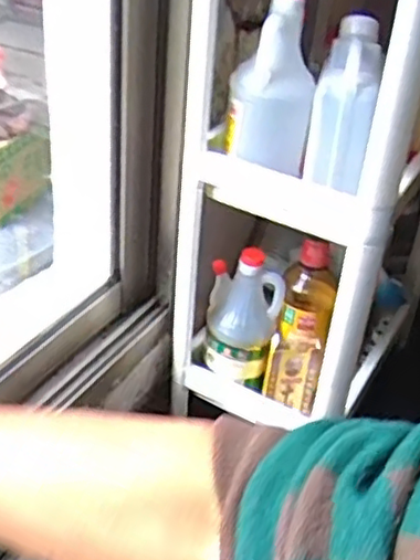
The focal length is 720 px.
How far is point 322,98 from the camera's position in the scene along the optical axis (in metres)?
0.679

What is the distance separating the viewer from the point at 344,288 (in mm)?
765

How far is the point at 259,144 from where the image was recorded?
74.2 centimetres

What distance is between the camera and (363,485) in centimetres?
27.4

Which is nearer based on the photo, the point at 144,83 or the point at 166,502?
the point at 166,502

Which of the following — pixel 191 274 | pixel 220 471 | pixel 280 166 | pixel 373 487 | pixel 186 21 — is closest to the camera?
pixel 373 487

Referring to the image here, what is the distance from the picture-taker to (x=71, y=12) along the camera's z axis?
752 mm

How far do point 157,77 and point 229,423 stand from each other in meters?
0.481

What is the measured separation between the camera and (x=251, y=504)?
1.001 feet

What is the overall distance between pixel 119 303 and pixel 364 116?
38.4cm

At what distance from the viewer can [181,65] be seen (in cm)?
71.5

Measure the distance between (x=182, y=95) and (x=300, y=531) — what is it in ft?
1.742

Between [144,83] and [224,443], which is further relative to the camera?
[144,83]

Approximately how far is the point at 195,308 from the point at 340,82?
32.8 centimetres

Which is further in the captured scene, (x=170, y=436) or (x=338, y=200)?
(x=338, y=200)

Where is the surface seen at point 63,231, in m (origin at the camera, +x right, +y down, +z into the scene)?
(-0.198, -0.066, 0.956)

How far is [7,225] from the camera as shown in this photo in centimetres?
187.4

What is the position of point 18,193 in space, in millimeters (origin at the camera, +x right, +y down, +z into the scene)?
(-517, -232, 1896)

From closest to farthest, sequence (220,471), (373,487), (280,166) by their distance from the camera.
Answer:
(373,487), (220,471), (280,166)

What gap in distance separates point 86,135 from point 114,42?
0.494 feet

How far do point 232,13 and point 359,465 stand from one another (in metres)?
0.594

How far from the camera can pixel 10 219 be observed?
74.16 inches

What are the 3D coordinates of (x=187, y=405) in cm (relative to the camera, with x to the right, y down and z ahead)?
(-3.0, 16.2, 93.1)
